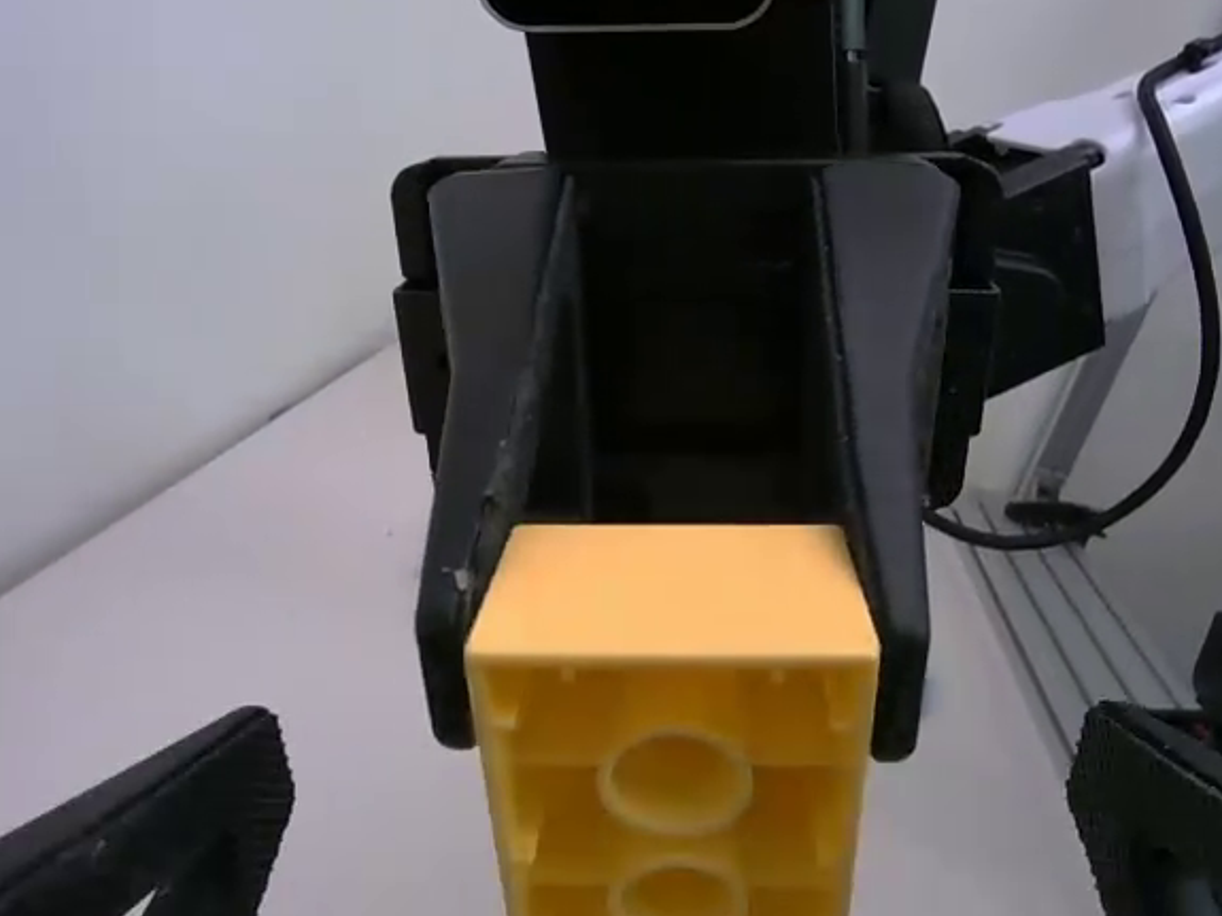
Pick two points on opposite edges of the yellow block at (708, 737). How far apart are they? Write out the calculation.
Physical size ~ 3.0 cm
Edges: (477, 737), (870, 737)
Size in pixels = 870 - 477 = 393 px
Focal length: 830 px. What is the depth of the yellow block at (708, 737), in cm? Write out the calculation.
Depth = focal length * physical size / size in pixels = 830 * 3.0 / 393 = 6.3 cm
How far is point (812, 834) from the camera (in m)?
0.068
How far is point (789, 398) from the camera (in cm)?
14.3
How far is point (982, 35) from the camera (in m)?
0.723
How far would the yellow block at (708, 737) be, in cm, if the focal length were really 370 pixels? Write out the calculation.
Depth = focal length * physical size / size in pixels = 370 * 3.0 / 393 = 2.8 cm
